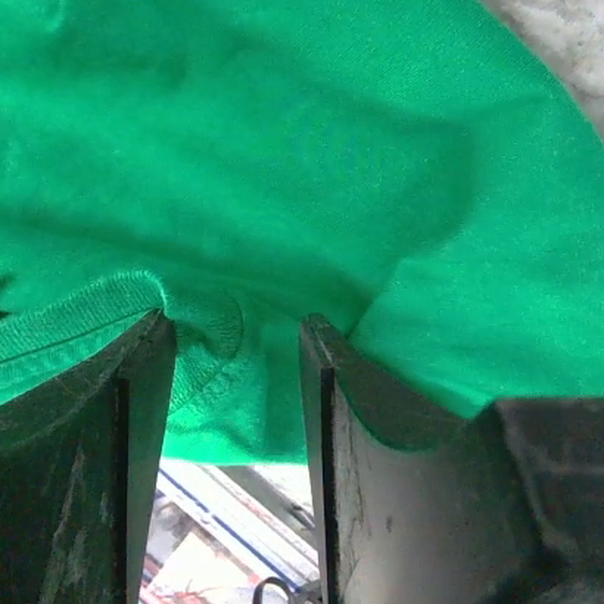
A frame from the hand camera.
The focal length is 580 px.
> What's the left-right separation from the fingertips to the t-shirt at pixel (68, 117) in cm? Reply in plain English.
The side-to-side move that centers the gripper on the t-shirt at pixel (68, 117) is 6.0cm left.
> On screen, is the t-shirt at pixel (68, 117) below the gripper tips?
No.
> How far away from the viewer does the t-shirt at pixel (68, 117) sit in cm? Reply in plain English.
The depth of the t-shirt at pixel (68, 117) is 19.2cm.
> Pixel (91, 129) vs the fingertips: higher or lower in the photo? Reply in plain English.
In the photo, pixel (91, 129) appears higher than the fingertips.
